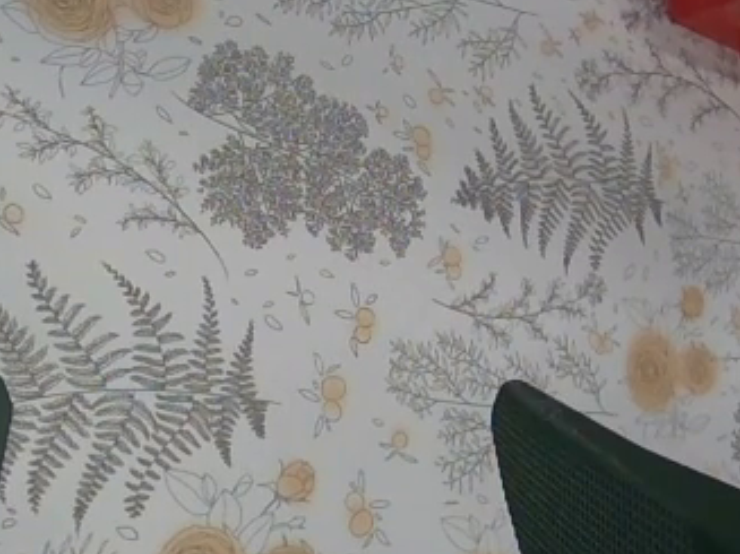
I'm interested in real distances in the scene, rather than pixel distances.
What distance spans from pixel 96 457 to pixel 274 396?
0.081 meters

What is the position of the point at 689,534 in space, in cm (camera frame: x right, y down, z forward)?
(3.0, 2.5, 8.9)

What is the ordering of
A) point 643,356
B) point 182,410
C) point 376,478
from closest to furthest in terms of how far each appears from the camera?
point 182,410
point 376,478
point 643,356

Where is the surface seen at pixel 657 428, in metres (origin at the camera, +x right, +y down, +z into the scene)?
(0.158, 0.085, 0.515)

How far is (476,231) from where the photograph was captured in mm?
451

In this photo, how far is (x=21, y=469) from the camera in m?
0.309

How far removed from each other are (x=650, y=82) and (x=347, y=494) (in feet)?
1.024

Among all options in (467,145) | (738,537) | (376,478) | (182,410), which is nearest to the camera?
(738,537)

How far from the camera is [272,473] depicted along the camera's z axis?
369 mm

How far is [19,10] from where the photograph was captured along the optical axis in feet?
1.075

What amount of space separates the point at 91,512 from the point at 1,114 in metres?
0.154

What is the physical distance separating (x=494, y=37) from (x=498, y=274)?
12.4cm

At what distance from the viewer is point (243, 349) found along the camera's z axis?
36.7cm

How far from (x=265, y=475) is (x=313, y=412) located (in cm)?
3.5

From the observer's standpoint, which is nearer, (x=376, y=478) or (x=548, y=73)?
(x=376, y=478)

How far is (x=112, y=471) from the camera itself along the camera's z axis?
0.329 m

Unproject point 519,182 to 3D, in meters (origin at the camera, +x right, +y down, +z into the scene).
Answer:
(0.076, -0.049, 0.473)

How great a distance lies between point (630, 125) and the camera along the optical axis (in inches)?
20.83

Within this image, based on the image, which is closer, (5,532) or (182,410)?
(5,532)

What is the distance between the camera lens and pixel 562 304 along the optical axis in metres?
0.481

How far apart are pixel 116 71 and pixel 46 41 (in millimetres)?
30

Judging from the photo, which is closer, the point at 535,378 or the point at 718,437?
the point at 535,378

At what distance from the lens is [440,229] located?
0.438m
